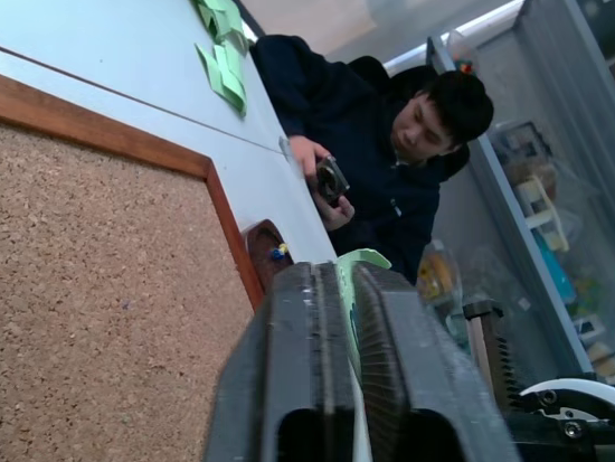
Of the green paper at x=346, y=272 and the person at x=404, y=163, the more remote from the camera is the person.
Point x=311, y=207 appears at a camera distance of 712 millimeters.
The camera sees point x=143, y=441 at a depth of 143 millimeters.
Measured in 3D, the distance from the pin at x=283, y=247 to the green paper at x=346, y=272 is 275 millimeters.
